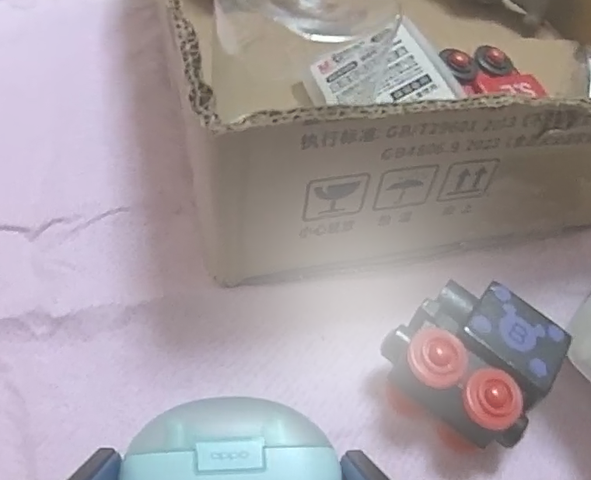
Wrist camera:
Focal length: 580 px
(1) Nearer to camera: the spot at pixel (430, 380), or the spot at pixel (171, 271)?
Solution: Going with the spot at pixel (430, 380).
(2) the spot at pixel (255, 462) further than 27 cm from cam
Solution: no
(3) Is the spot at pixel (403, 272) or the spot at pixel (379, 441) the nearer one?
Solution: Going with the spot at pixel (379, 441).
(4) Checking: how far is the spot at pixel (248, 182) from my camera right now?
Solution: 16.1 cm from the camera.
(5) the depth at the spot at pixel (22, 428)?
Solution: About 16.2 cm from the camera.
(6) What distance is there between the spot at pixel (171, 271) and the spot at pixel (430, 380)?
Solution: About 9.9 cm apart.
